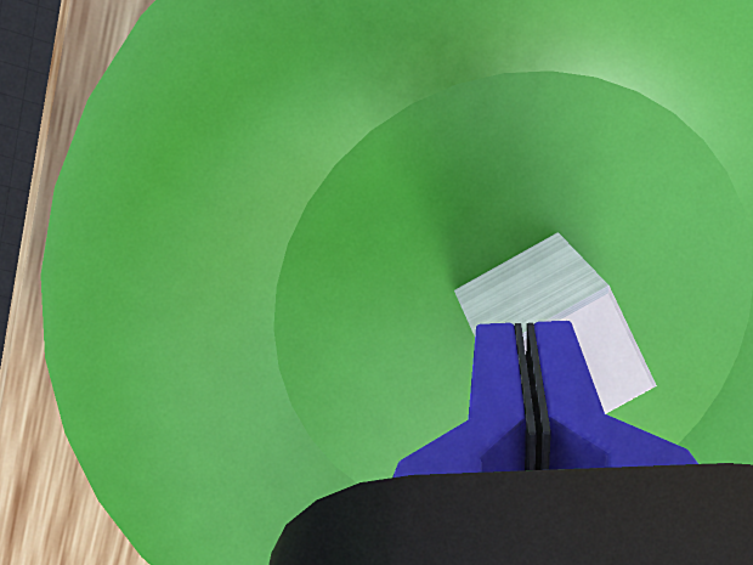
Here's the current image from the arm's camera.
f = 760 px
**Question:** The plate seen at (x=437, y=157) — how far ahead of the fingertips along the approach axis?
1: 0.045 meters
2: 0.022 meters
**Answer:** 1

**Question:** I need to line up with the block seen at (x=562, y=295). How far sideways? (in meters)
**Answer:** 0.009 meters to the right.

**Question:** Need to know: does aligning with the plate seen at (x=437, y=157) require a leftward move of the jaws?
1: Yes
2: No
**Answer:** 1

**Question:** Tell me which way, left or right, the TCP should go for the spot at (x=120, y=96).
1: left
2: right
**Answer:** 1

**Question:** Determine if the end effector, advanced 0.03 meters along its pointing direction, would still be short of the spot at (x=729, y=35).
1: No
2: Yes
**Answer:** 2

